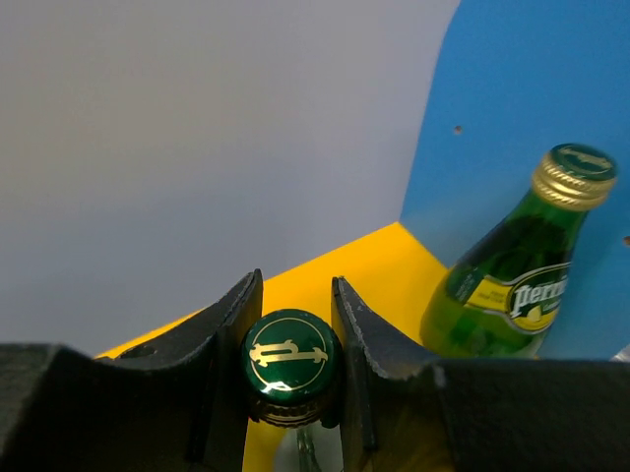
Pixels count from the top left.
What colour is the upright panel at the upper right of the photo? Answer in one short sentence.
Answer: The panel is blue.
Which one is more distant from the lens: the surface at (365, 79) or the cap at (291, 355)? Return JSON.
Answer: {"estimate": "surface at (365, 79)"}
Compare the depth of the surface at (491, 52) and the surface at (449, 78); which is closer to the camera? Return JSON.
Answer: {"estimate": "surface at (491, 52)"}
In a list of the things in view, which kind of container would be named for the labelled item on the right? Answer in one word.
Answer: Bottle
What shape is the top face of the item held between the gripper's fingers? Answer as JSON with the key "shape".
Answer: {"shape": "circle"}
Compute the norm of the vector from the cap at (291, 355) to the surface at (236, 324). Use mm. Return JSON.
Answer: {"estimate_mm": 16}
